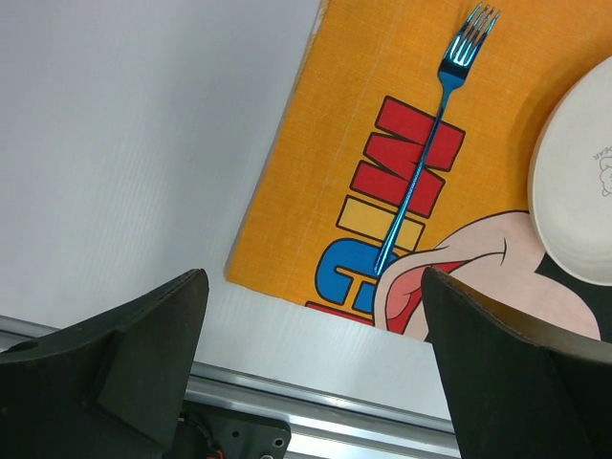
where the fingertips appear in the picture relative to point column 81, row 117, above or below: Below.
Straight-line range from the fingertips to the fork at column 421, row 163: 18.7 cm.
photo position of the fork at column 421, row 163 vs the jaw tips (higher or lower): Higher.
